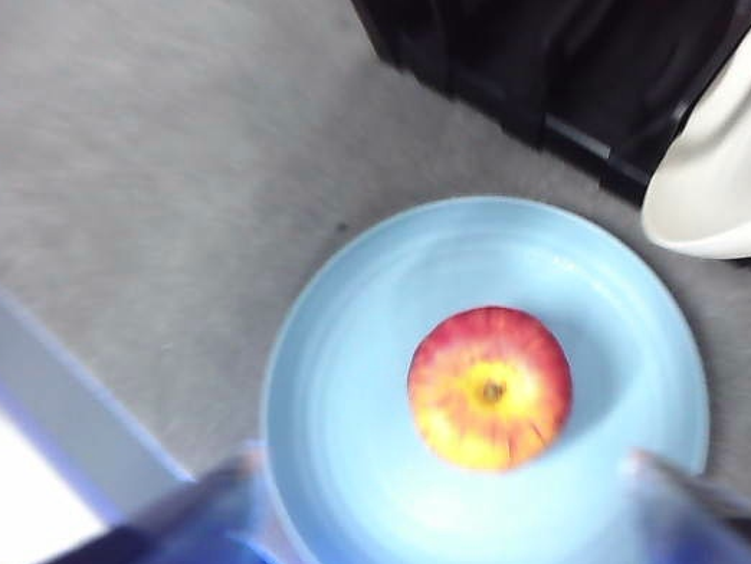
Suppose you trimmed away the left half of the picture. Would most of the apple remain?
Yes.
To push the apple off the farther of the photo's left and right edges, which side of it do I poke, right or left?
Right.
